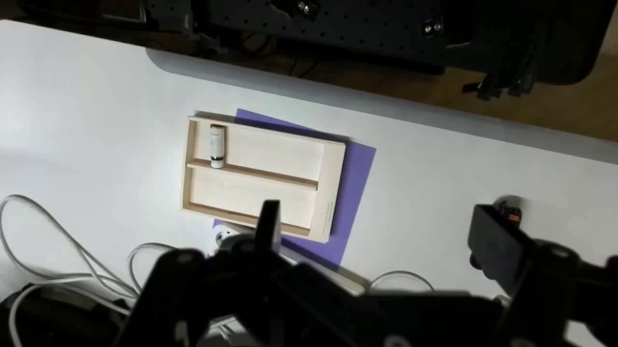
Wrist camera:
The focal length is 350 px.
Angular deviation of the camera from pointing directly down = 15°
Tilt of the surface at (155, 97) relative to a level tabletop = 0°
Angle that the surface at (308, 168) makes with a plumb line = 89°
